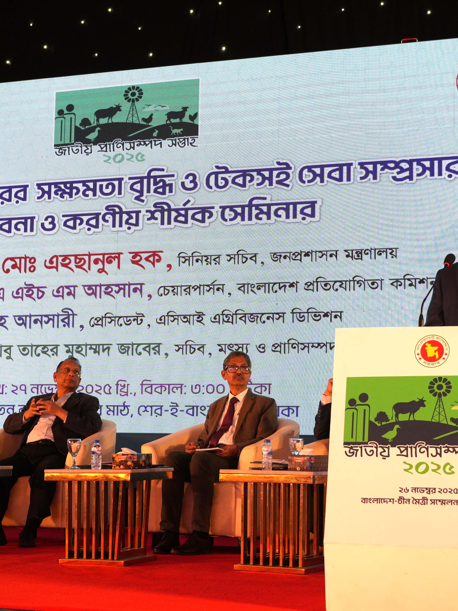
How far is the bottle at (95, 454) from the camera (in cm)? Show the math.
Edge pixels: (97, 439), (95, 469)
Physical span: about 16.4 cm
Span in the image = sqrt((97 - 95)^2 + (469 - 439)^2) = 30 px
Focal length: about 1250 px
Depth = focal length * physical span / span in the image = 1250 * 16.4 / 30 = 683.3 cm
